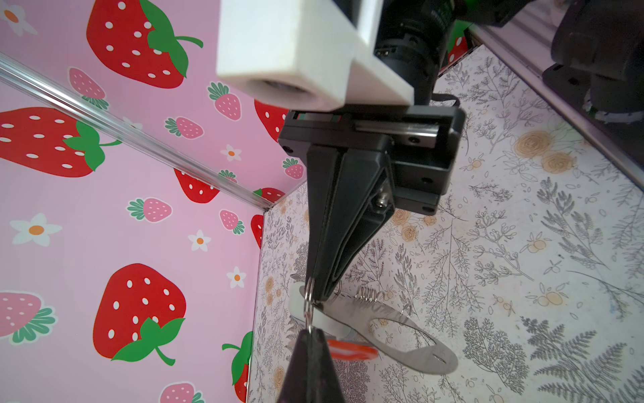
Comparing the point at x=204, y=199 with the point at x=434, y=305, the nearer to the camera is the point at x=434, y=305.
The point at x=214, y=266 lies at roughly 65 centimetres from the camera.
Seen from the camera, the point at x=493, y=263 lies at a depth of 30 centimetres.
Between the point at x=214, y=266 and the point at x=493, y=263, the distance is 64 centimetres.
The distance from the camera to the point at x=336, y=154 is 12 centimetres.
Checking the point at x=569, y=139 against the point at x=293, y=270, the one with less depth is the point at x=569, y=139.
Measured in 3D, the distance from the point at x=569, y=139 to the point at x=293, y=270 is 54 centimetres.
